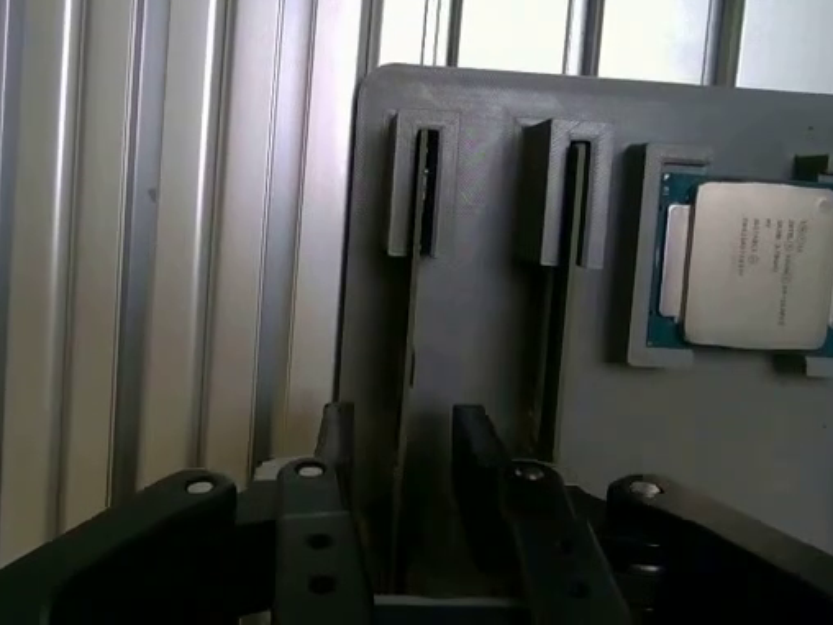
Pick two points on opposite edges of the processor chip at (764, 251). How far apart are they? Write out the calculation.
Real size ≈ 4.2 cm
Endpoints: (754, 349), (771, 184)
Size in pixels = sqrt((771 - 754)^2 + (349 - 184)^2) = 166 px
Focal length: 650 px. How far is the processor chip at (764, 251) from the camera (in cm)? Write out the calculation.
Depth = focal length * real size / size in pixels = 650 * 4.2 / 166 = 16.4 cm
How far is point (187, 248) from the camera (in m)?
0.18
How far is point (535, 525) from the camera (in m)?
0.09
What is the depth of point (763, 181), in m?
0.16
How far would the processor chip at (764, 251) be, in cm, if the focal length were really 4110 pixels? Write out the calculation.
Depth = focal length * real size / size in pixels = 4110 * 4.2 / 166 = 104.0 cm
